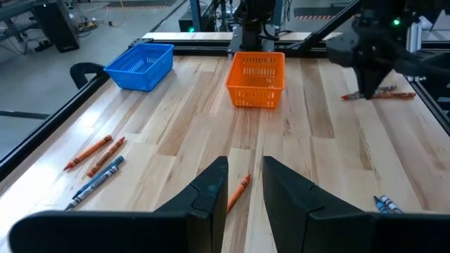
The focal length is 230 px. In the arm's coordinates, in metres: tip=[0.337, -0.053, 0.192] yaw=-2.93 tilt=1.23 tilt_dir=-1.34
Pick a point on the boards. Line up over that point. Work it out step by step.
Boards: pixel (240, 163)
Where the gripper would land: below the picture
Offset right in the picture ~ -0.001 m
Offset up in the picture ~ 0.176 m
Picture right, in the arm's axes = (cos(yaw), sin(yaw)) = (cos(-2.93), sin(-2.93)) = (-0.978, -0.210)
Picture up, in the arm's axes = (-sin(yaw), cos(yaw)) = (0.210, -0.978)
Move = offset right * picture right + offset up * picture up = -0.001 * (-0.978, -0.210) + 0.176 * (0.210, -0.978) = (0.038, -0.172) m
New position = tip + move = (0.337, -0.053) + (0.038, -0.172) = (0.375, -0.225) m
Distance to move = sqrt(0.038**2 + (-0.172)**2) = 0.176 m
Lined up to begin with (within 0.02 m)? 0.176 >= 0.02, so no
